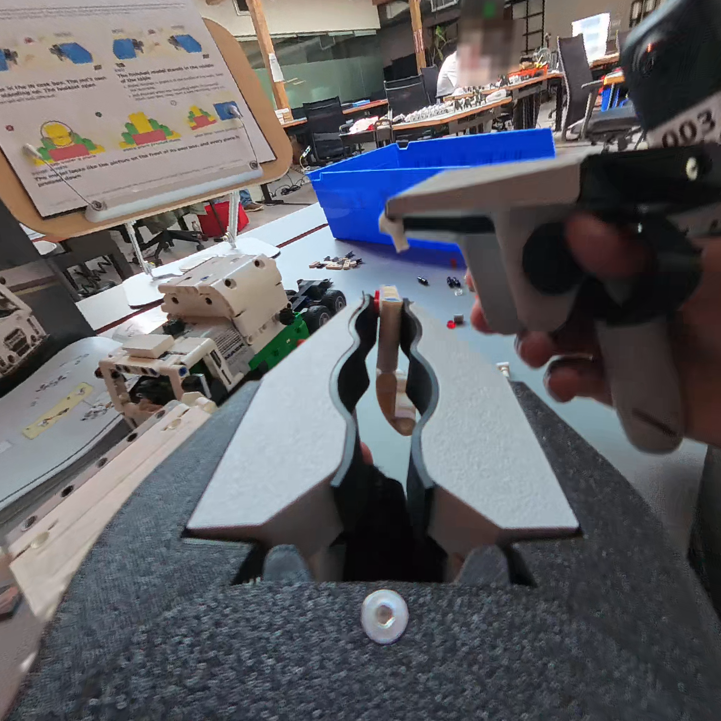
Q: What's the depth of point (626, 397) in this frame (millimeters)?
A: 150 mm
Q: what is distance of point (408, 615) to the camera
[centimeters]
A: 5.2 cm
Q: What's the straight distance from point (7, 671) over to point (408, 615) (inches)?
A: 9.3 in
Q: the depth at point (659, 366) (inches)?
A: 5.5 in
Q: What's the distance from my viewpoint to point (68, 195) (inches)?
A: 18.0 in
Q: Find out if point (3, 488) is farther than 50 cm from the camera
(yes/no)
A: No
